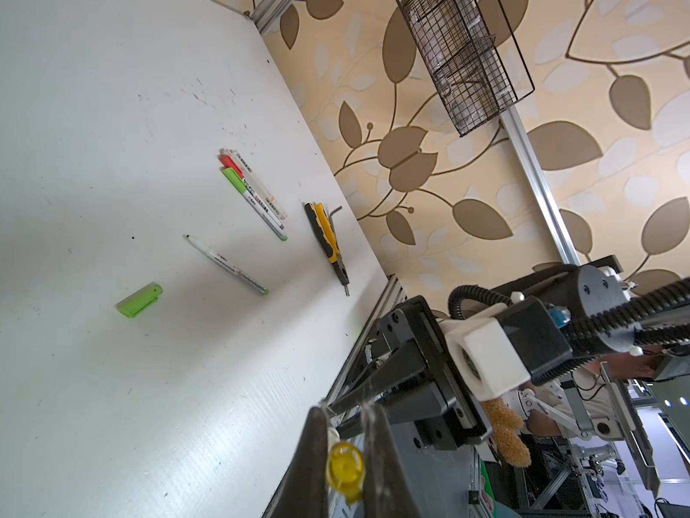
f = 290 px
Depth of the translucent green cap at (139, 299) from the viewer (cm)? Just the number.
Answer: 29.0
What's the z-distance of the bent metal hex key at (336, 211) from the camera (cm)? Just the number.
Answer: 68.2
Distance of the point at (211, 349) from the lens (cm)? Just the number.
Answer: 33.8
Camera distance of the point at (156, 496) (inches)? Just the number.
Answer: 10.0
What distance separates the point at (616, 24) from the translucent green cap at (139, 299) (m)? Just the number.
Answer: 0.856
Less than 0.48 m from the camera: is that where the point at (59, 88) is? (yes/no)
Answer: yes
